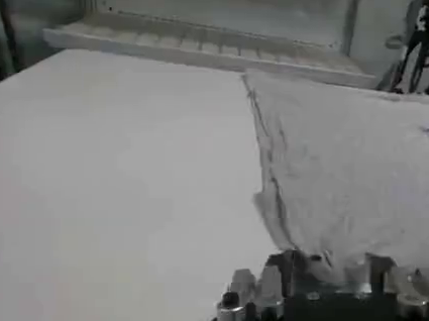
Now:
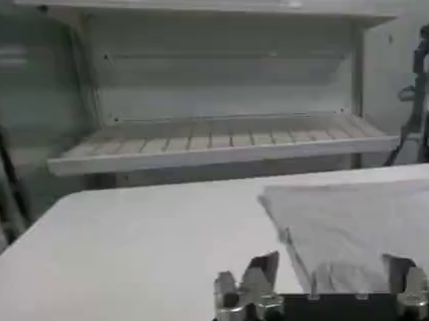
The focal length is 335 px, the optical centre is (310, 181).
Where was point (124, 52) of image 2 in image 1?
out of view
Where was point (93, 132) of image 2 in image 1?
[86, 15]
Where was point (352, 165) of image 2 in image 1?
hidden
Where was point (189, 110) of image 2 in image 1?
[184, 14]
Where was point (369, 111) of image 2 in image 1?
[357, 54]
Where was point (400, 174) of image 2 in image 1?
[355, 92]
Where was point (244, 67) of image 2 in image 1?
out of view
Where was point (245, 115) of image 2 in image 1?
[238, 31]
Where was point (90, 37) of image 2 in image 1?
out of view
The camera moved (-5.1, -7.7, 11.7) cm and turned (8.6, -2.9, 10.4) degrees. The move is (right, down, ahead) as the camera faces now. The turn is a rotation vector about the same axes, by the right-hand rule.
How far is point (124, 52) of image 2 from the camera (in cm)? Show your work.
Match in image 1: out of view, so can't triangulate
Depth ~ 104.5 cm
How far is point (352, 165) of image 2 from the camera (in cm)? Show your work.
Match in image 1: hidden, so can't triangulate
Depth ~ 136.0 cm
